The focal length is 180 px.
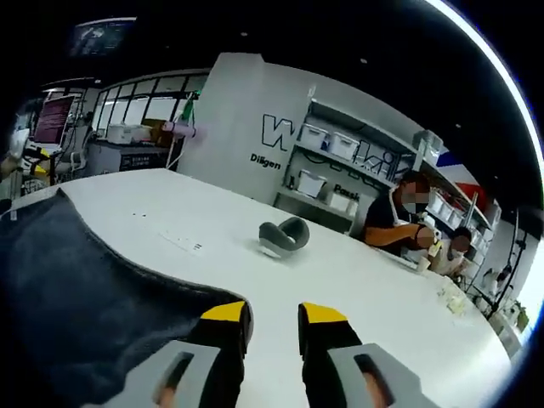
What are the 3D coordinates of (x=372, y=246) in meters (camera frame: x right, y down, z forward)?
(0.564, 0.157, 0.904)

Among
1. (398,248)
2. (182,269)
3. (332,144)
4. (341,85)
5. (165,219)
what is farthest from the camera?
(341,85)

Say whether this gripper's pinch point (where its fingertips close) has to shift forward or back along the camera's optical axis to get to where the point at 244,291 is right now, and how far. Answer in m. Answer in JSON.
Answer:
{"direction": "forward", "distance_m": 0.192}

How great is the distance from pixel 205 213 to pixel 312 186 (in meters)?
1.708

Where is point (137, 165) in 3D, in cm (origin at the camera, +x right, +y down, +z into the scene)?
(-175.7, -69.7, 174.6)

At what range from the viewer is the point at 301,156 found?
238.9 centimetres

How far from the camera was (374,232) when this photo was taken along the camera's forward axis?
88.4 centimetres

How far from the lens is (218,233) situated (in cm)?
49.5

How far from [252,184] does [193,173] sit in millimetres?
985

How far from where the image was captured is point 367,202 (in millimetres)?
1303

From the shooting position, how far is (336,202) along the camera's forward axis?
2024mm

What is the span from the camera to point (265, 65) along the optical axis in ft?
6.628

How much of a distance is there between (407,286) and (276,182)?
7.359 ft

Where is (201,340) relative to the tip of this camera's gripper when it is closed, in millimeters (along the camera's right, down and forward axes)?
(-40, -6, -71)

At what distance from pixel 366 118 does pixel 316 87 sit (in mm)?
872

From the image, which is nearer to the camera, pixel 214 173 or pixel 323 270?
pixel 323 270

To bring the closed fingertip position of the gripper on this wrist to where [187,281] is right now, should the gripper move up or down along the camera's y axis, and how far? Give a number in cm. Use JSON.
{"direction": "down", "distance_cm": 5.2}

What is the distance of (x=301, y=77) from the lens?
204.2 centimetres

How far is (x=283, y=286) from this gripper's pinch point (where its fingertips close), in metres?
0.260

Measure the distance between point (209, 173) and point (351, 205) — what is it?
207.8 centimetres

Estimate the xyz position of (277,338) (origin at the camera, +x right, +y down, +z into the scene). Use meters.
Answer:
(0.006, 0.189, 0.239)

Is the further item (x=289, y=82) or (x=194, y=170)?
(x=194, y=170)

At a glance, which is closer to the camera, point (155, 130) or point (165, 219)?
point (165, 219)

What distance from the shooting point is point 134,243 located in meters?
0.306

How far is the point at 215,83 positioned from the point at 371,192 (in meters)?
2.923

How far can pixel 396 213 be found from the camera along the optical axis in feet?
3.144

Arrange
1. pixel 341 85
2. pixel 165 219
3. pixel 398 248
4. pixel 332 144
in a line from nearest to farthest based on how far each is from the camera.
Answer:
1. pixel 165 219
2. pixel 398 248
3. pixel 332 144
4. pixel 341 85
